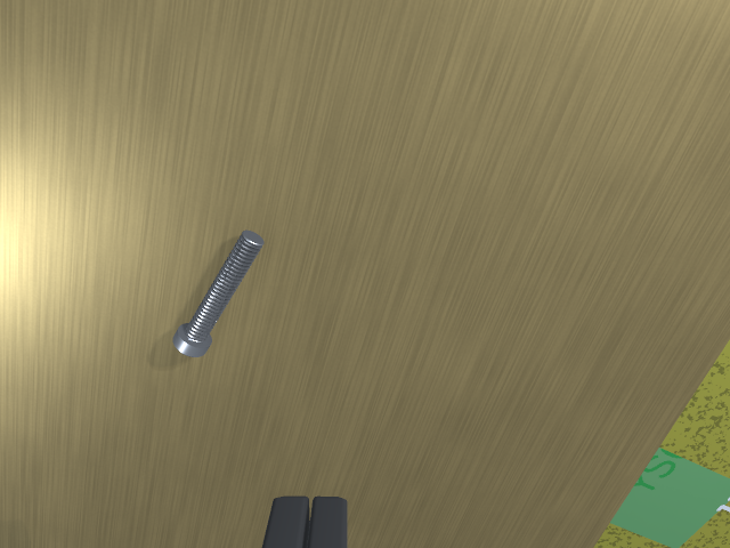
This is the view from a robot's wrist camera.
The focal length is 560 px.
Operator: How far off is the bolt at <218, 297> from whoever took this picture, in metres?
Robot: 0.185
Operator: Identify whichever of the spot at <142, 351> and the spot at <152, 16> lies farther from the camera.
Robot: spot at <142, 351>
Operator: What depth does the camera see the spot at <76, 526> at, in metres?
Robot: 0.246
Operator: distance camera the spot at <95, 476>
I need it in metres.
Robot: 0.233
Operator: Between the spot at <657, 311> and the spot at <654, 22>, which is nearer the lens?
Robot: spot at <654, 22>
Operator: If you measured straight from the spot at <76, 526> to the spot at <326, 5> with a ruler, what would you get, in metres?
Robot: 0.235
